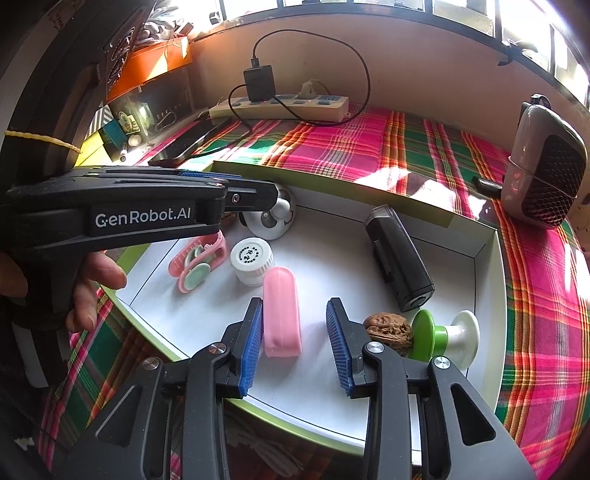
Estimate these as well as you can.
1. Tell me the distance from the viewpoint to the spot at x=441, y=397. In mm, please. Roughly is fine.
47 millimeters
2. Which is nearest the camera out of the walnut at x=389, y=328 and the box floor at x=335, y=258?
the walnut
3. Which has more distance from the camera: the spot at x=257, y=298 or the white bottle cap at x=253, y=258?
the white bottle cap at x=253, y=258
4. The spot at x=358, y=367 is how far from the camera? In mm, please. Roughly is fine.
69 millimeters
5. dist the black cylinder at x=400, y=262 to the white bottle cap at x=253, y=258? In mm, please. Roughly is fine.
87 millimeters
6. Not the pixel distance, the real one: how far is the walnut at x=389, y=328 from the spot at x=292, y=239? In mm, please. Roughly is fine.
95 millimeters
